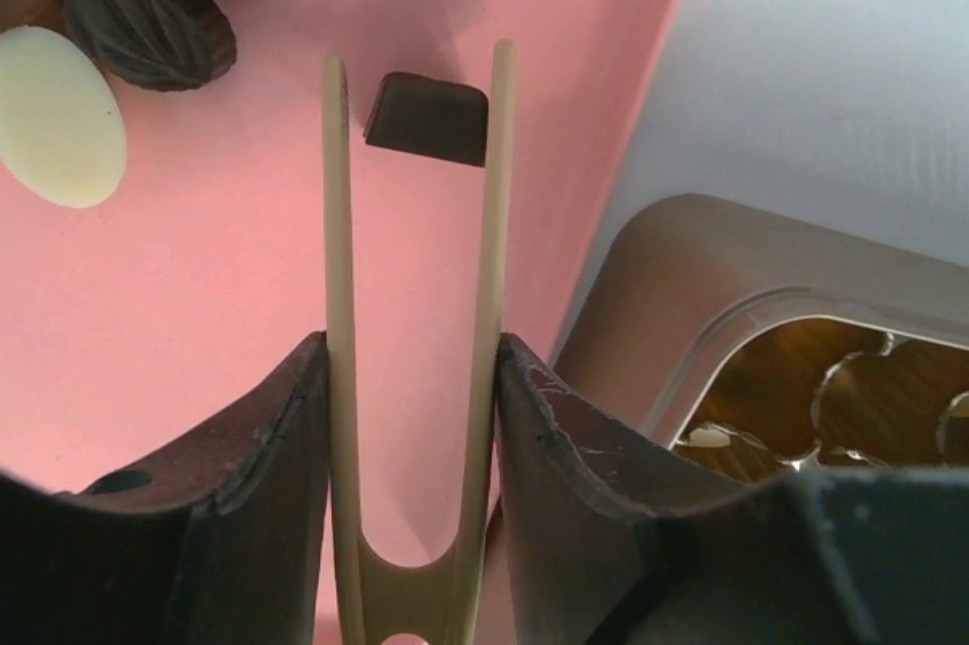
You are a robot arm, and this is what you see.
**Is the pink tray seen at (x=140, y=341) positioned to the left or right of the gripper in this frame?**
left

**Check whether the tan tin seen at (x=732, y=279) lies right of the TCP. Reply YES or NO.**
YES

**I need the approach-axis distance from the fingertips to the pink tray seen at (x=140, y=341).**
27 mm

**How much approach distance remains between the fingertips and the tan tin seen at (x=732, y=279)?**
15 mm

